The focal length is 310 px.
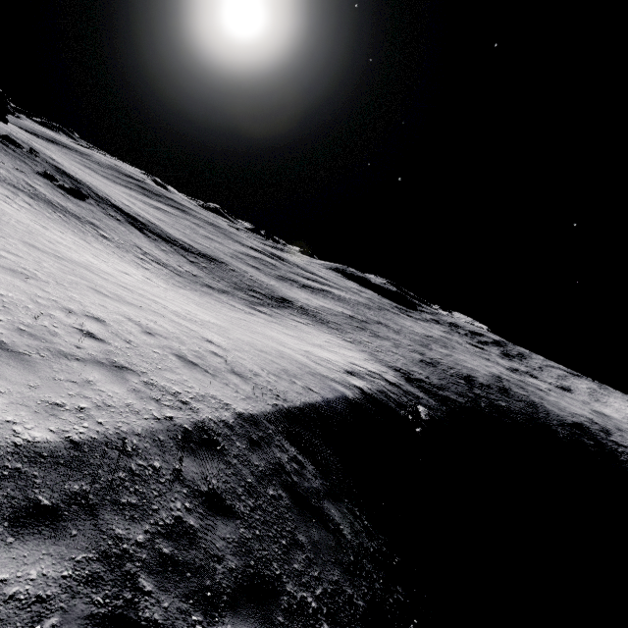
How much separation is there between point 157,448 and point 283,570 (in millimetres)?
2780

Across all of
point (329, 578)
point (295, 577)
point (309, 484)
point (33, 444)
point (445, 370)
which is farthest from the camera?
point (445, 370)

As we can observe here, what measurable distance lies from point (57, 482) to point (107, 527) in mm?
710

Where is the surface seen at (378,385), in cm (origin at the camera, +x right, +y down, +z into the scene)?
(504, 558, 2462)

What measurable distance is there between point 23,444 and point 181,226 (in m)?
73.0

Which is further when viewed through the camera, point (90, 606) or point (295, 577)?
point (295, 577)

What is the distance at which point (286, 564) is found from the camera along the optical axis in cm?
511

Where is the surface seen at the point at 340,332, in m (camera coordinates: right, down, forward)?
(3.75, 2.53, 43.69)

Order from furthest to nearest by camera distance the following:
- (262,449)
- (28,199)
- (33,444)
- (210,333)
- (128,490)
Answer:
(28,199) → (210,333) → (262,449) → (128,490) → (33,444)

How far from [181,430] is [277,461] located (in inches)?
105

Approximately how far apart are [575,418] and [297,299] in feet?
173

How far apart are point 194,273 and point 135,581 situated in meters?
36.9

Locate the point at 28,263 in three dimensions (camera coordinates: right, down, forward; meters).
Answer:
(-7.81, -1.38, 8.60)

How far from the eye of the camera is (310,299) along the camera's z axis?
60812mm

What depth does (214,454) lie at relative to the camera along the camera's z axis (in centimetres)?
552

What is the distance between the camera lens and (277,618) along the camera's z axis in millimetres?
4285

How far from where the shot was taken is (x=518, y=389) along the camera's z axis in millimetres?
59062

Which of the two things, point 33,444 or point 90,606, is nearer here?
point 90,606

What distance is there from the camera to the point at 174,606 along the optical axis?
3.34 meters

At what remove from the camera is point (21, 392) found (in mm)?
3850

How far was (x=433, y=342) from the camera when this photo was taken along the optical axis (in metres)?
71.7

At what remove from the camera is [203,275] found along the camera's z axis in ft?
127

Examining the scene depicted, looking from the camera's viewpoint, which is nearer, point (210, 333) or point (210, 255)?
point (210, 333)
